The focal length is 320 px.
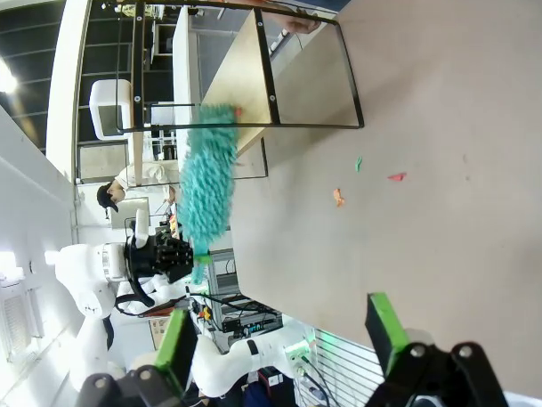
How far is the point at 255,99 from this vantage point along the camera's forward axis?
0.46 metres

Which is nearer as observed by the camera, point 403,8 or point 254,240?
point 403,8

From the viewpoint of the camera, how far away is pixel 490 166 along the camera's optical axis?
0.29 m

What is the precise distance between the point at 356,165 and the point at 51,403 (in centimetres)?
394.1

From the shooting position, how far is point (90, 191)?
17.497ft

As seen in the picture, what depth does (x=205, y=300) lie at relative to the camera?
236.0 cm

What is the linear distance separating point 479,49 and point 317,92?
34.9 cm

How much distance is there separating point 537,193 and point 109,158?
6.52 m

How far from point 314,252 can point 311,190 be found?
0.13 metres

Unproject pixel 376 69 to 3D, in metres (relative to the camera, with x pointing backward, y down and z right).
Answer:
(-0.441, -0.203, 0.159)

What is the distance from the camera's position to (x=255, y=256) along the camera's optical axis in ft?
3.25

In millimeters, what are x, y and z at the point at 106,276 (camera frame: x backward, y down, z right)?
(-600, 152, -346)

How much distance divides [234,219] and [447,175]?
2.898 feet

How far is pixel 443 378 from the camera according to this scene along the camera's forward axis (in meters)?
0.09

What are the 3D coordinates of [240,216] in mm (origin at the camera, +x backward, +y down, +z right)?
(-1084, 45, -103)

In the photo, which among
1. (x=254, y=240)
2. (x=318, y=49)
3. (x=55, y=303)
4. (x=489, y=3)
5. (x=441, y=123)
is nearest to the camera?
(x=489, y=3)

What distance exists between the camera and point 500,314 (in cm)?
28.5

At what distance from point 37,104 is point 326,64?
19.810ft

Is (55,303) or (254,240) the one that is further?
(55,303)

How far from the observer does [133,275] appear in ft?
2.02

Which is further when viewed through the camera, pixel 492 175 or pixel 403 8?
pixel 403 8

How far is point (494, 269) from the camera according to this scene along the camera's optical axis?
11.62 inches

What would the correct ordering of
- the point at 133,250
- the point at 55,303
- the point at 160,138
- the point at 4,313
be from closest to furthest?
the point at 133,250 < the point at 4,313 < the point at 55,303 < the point at 160,138
